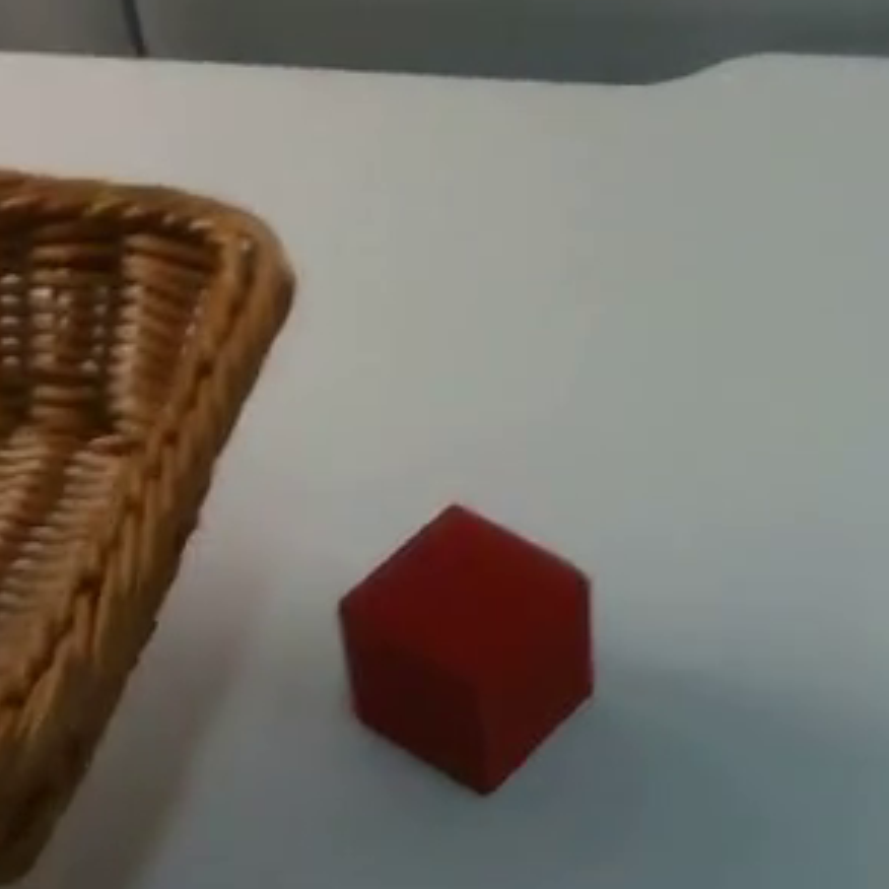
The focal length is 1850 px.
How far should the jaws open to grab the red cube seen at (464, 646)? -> About 2.6 inches
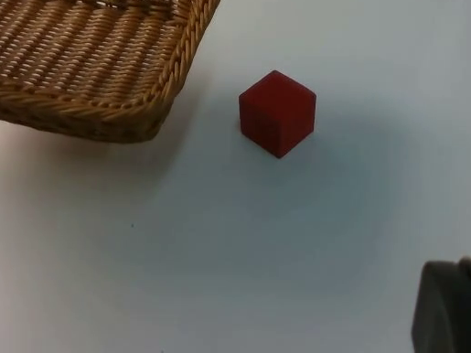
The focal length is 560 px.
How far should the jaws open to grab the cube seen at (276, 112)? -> About 2.9 inches
